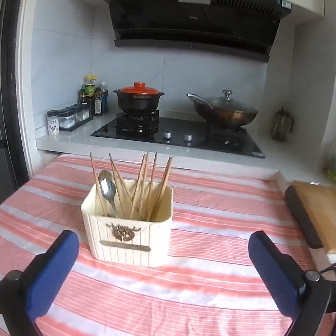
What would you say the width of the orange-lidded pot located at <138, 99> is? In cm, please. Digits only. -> 20.2
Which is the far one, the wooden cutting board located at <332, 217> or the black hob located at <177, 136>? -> black hob
